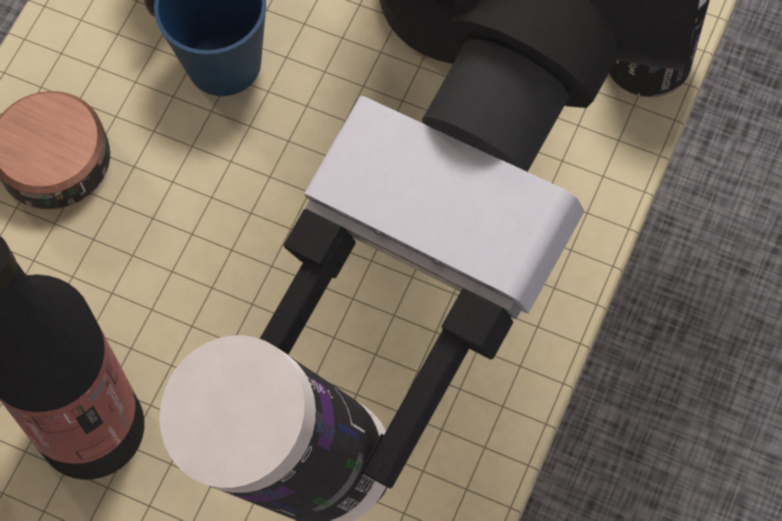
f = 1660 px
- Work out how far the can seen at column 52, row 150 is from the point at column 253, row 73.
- 0.16 metres
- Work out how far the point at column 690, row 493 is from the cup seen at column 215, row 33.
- 0.83 metres
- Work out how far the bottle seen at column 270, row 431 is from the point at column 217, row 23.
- 0.62 metres
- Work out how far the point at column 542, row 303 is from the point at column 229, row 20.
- 0.33 metres
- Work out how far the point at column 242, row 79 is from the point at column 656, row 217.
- 0.83 metres
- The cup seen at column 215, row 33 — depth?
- 1.28 metres
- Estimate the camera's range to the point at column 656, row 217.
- 1.95 metres
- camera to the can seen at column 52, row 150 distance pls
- 1.21 metres
